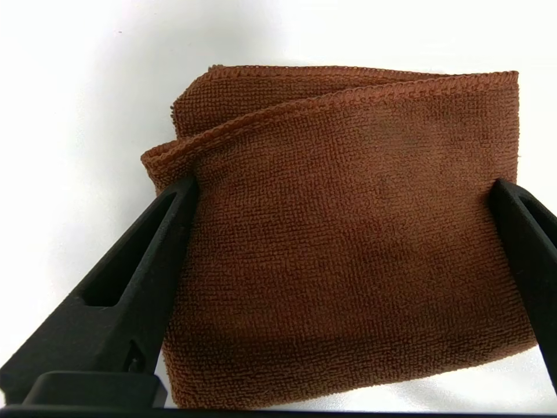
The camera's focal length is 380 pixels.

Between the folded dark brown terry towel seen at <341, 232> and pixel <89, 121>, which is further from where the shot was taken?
Pixel <89, 121>
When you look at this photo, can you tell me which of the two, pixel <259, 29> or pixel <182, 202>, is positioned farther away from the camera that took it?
Pixel <259, 29>
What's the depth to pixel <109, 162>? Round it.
15 cm
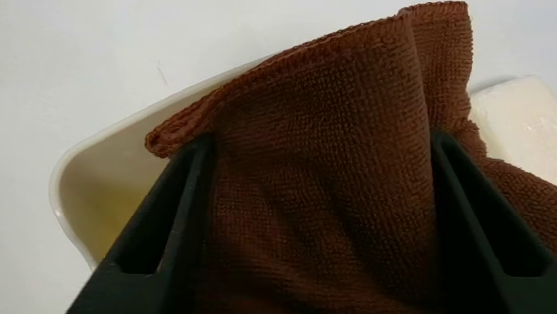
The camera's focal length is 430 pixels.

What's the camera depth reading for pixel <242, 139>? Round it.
11 cm
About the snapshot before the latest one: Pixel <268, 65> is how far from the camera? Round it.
15 cm
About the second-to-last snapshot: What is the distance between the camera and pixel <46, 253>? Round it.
15 cm
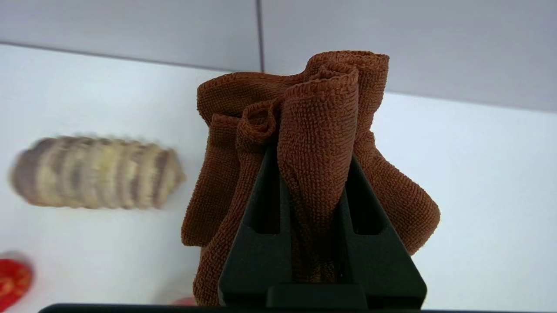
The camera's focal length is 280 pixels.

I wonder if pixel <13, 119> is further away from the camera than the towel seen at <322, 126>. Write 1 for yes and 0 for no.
1
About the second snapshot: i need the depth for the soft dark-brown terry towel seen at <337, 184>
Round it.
10 cm
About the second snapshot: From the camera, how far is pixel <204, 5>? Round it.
27 cm
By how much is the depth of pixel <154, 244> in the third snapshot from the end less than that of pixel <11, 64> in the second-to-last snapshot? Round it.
15 cm
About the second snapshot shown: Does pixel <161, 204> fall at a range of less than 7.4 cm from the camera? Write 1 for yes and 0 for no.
0
